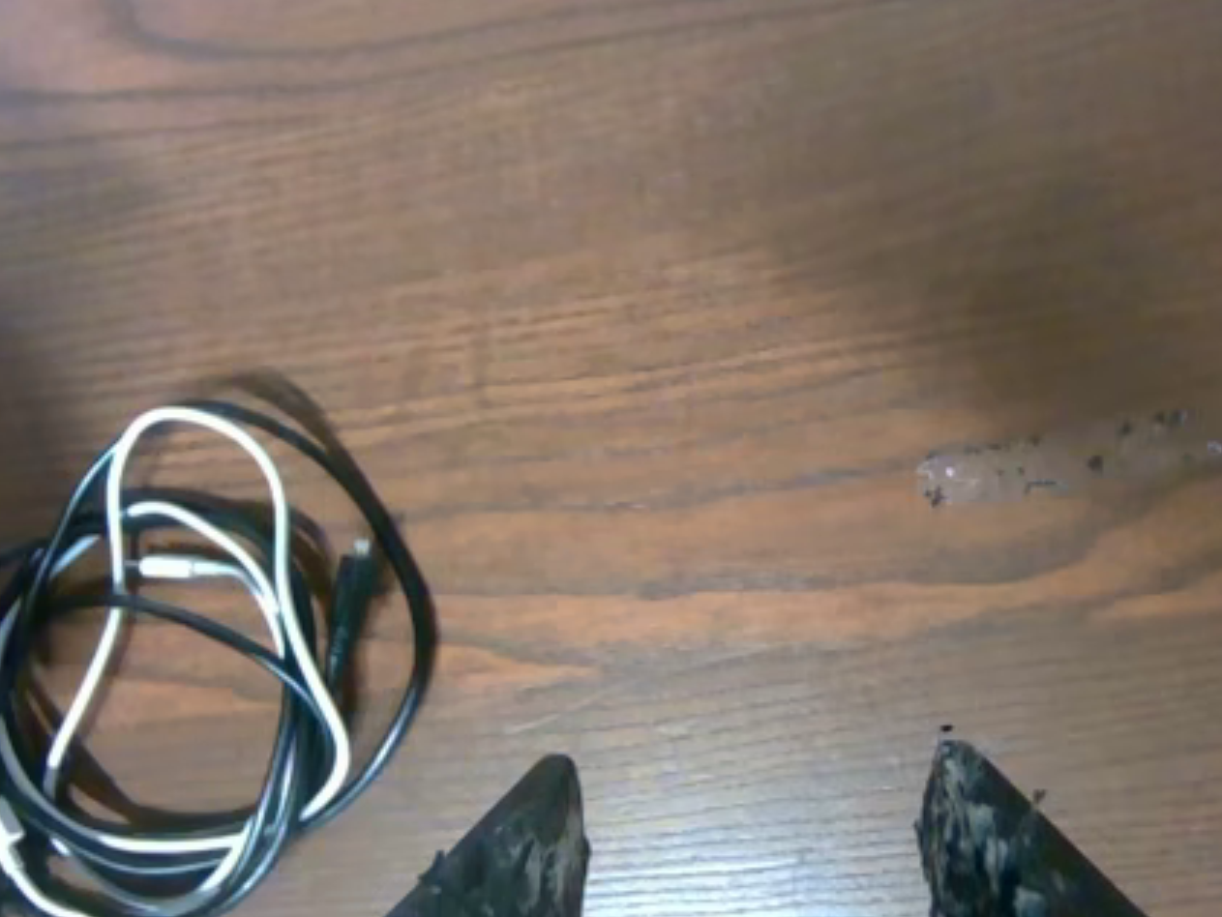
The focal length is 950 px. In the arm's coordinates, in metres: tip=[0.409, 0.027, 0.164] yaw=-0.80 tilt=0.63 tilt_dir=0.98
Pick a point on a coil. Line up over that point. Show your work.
Coil: pixel (178, 671)
Going straight down, the gripper lands at: (828, 746)
Error right in the picture ≈ -0.202 m
Error up in the picture ≈ 0.019 m
Picture right, in the arm's axes = (cos(yaw), sin(yaw)) = (cos(-0.80), sin(-0.80)) = (0.697, -0.717)
Picture up, in the arm's axes = (-sin(yaw), cos(yaw)) = (0.717, 0.697)
Move = error right × picture right + error up × picture up = -0.202 × (0.697, -0.717) + 0.019 × (0.717, 0.697) = (-0.127, 0.158) m
New position = tip + move = (0.409, 0.027) + (-0.127, 0.158) = (0.282, 0.185) m
Length of the move = √((-0.127)² + 0.158²) = 0.203 m
Lined up before the move (within 0.02 m)? 0.203 ≥ 0.02, so no
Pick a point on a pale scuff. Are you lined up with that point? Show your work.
Pale scuff: pixel (1060, 457)
Going straight down, the gripper lands at: (828, 746)
Error right in the picture ≈ 0.065 m
Error up in the picture ≈ 0.079 m
Picture right, in the arm's axes = (cos(yaw), sin(yaw)) = (cos(-0.80), sin(-0.80)) = (0.697, -0.717)
Picture up, in the arm's axes = (-sin(yaw), cos(yaw)) = (0.717, 0.697)
Move = error right × picture right + error up × picture up = 0.065 × (0.697, -0.717) + 0.079 × (0.717, 0.697) = (0.102, 0.008) m
New position = tip + move = (0.409, 0.027) + (0.102, 0.008) = (0.511, 0.035) m
Length of the move = √(0.102² + 0.008²) = 0.102 m
Lined up (within 0.02 m)? 0.102 ≥ 0.02, so no
